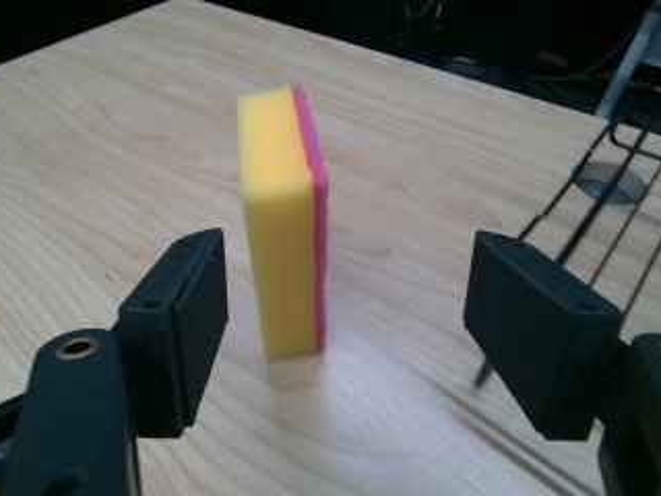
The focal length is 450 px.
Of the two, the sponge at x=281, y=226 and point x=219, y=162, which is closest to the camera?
the sponge at x=281, y=226

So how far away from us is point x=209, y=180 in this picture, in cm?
32.2 cm

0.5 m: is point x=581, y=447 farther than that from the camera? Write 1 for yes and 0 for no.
0

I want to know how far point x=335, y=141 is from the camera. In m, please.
0.356 m

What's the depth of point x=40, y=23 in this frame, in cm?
78.0 cm

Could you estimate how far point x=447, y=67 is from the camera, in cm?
174.0 cm

